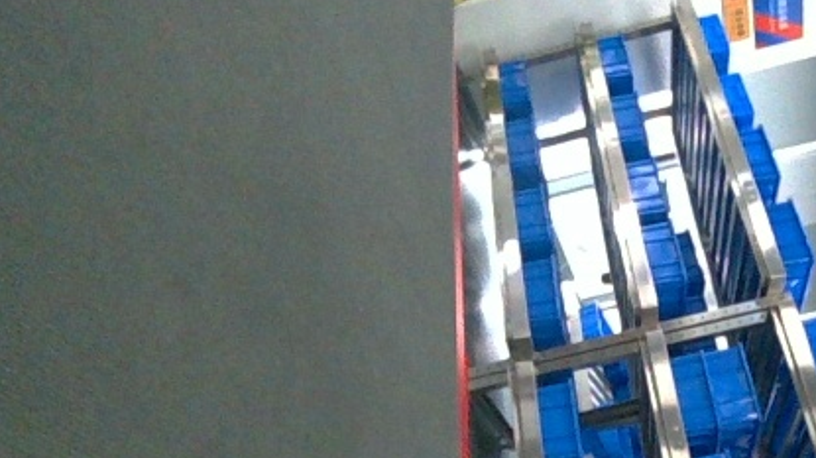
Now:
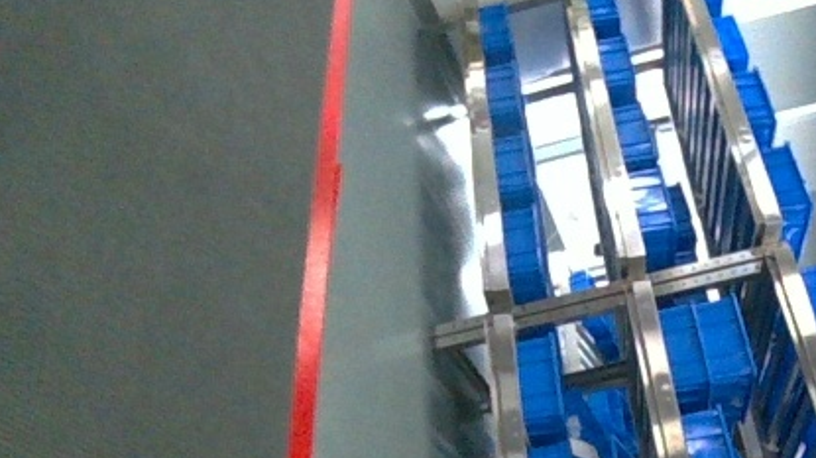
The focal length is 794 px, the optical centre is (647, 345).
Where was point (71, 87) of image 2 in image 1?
[368, 384]
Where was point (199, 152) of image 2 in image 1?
[412, 390]
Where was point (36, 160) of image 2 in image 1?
[364, 442]
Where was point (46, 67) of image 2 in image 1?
[359, 379]
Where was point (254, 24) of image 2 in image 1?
[423, 270]
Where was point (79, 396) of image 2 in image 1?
out of view
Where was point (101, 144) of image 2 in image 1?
[380, 414]
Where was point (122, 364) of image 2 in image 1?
out of view
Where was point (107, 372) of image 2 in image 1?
out of view
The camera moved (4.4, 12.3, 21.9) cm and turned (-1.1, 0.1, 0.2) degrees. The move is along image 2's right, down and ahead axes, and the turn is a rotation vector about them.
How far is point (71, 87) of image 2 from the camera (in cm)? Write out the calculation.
Same point in image 1: (368, 384)
Lens distortion: small
Corrected for the turn = (368, 384) rotated by (1.1, -0.1, -0.2) degrees = (367, 370)
Shift in x = 367 - 71 = 296 px
Pixels from centre = 367 - 647 = -280 px
Depth = (focal length × move right - pixels from centre × move ahead) / shift = (794 × 4.4 - (-280) × 21.9) / 296 = (3493.6 - (-6132)) / 296 = 9625.6 / 296 = 32.5 cm
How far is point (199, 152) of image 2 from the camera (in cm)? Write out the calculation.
Same point in image 1: (412, 390)
Lens distortion: small
Corrected for the turn = (412, 390) rotated by (1.1, -0.1, -0.2) degrees = (411, 376)
Shift in y = 376 - 152 = 224 px
Pixels from centre = 376 - 345 = 31 px
Depth = (focal length × move down - pixels from centre × move ahead) / shift = (794 × 12.3 - 31 × 21.9) / 224 = (9766.2 - 678.9) / 224 = 9087.3 / 224 = 40.6 cm
